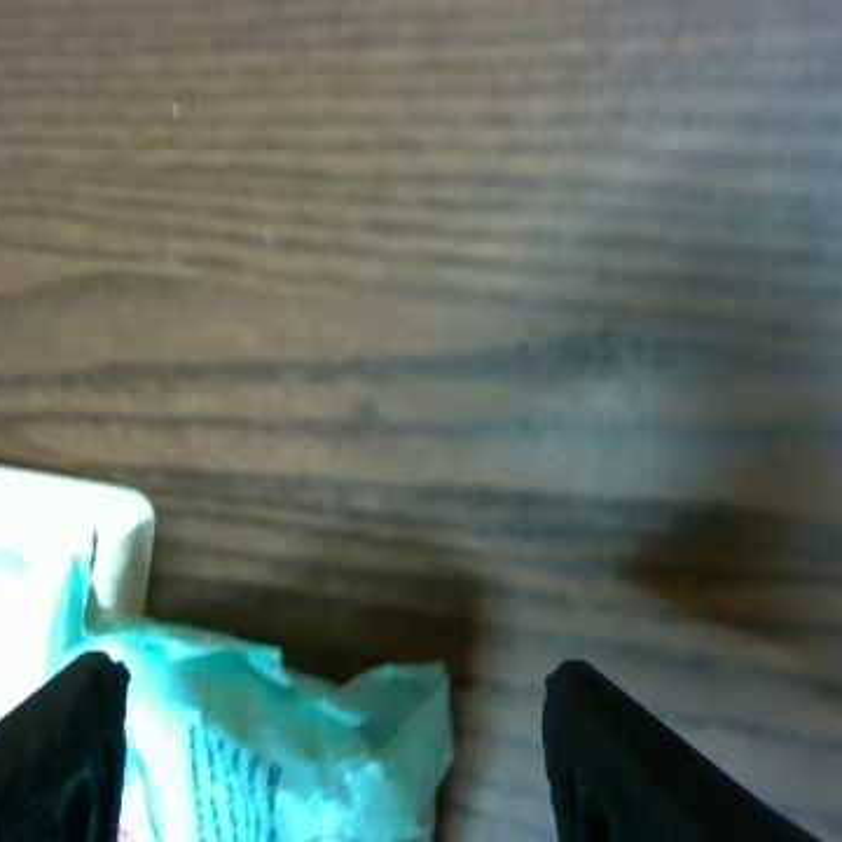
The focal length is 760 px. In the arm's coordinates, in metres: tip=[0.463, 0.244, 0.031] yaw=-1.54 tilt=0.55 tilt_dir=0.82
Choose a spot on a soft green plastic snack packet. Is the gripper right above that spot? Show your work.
Soft green plastic snack packet: at (274, 756)
Where the gripper would land: (440, 614)
Offset right in the image ≈ -0.014 m
Offset up in the image ≈ -0.014 m
Image right, in the arm's axes = (cos(yaw), sin(yaw)) = (cos(-1.54), sin(-1.54)) = (0.031, -1.000)
Image up, in the arm's axes = (-sin(yaw), cos(yaw)) = (1.000, 0.031)
Move = offset right · image right + offset up · image up = -0.014 · (0.031, -1.000) + (-0.014) · (1.000, 0.031) = (-0.014, 0.014) m
New position = tip + move = (0.463, 0.244) + (-0.014, 0.014) = (0.449, 0.258) m
Distance to move = √((-0.014)² + 0.014²) = 0.01980 m
Lined up (within 0.02 m)? 0.01980 < 0.02, so yes
